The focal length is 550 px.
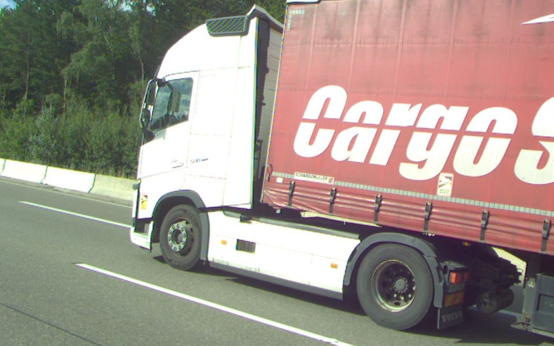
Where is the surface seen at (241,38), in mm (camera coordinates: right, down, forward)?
(-500, -1912, 8291)

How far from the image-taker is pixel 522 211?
17.9 ft

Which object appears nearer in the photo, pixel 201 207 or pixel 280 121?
pixel 280 121

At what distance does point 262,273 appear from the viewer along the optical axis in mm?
7463

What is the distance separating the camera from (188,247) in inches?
332

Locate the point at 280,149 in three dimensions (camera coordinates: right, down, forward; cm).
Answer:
(7, -30, 757)

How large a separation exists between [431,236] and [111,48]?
5782 centimetres

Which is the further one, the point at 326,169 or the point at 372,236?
the point at 372,236

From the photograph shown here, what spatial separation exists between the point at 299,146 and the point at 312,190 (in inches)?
24.8

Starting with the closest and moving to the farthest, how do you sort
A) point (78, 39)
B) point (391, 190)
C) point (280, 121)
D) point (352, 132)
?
point (391, 190)
point (352, 132)
point (280, 121)
point (78, 39)

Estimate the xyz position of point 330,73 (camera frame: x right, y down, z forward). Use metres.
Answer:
(0.71, -1.24, 7.08)

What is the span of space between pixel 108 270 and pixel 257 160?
2.52 m

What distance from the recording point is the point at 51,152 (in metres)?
52.5

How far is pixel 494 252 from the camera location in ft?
23.2

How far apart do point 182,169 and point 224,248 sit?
4.93 ft

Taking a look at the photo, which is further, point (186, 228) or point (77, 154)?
point (77, 154)

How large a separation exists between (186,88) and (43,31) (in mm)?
60985

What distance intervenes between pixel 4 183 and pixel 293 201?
2026cm

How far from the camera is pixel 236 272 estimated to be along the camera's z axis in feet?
25.8

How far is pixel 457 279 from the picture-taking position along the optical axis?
6.02 meters

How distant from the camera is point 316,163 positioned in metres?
7.08

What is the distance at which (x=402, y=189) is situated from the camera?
20.6 ft

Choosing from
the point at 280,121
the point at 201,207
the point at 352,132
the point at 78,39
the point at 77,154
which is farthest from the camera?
the point at 78,39
